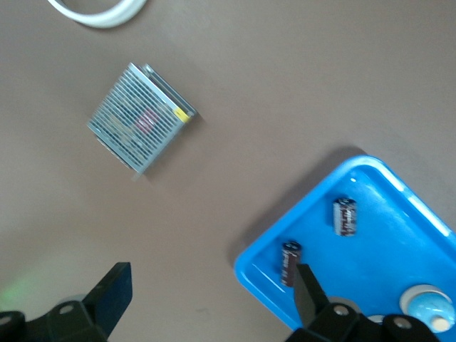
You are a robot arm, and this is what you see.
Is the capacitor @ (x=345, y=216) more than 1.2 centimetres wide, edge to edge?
yes
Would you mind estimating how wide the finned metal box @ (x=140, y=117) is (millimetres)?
105 millimetres
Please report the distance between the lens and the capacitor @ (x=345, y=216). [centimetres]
36.9 centimetres
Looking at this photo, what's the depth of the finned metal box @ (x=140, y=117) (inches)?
14.5 inches
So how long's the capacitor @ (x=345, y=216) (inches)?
2.0 inches
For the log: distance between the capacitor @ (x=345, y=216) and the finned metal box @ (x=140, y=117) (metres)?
0.305 metres
